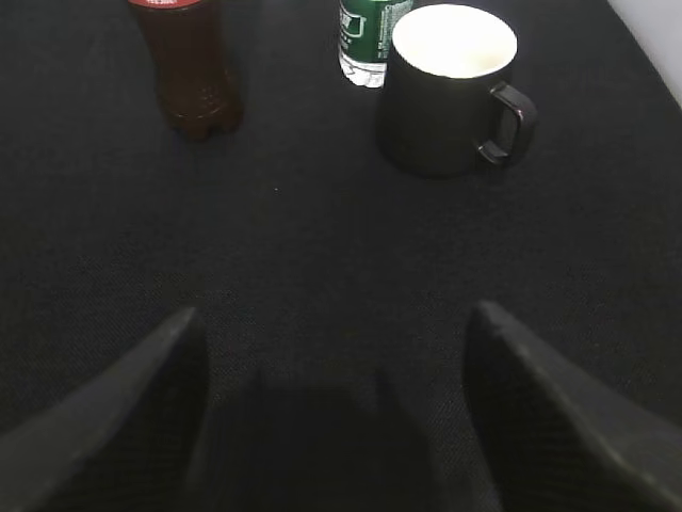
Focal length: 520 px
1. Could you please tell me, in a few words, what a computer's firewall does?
Blocks unwanted network traffic
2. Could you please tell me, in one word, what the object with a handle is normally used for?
Drinking
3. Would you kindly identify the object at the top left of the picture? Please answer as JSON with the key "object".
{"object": "bottle"}
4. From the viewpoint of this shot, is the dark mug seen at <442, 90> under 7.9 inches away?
no
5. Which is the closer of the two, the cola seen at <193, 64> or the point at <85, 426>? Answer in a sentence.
Of the cola seen at <193, 64> and the point at <85, 426>, the camera is closer to the point at <85, 426>.
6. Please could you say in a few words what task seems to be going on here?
Possibly reaching for tabletop items
